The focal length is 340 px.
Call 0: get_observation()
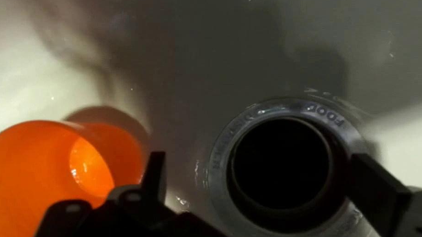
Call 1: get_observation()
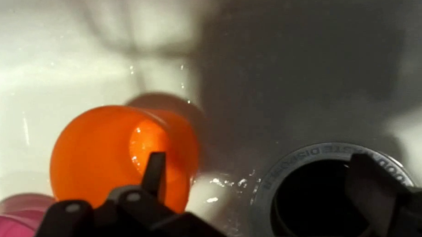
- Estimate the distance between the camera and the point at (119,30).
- 0.250 m
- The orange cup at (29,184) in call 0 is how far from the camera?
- 0.192 m
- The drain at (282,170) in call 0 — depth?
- 0.246 m
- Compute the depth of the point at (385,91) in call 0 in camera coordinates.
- 0.232 m
